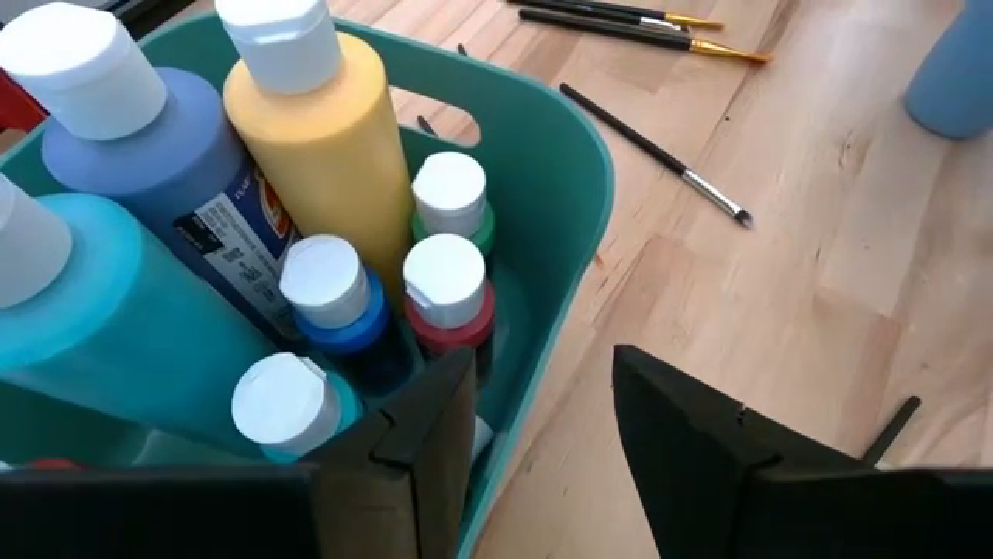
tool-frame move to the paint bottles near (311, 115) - 0.06 metres left, 0.05 metres up, 0.06 metres forward.
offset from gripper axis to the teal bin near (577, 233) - 0.02 metres right, 0.01 metres up.
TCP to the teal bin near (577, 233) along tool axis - 0.09 metres.
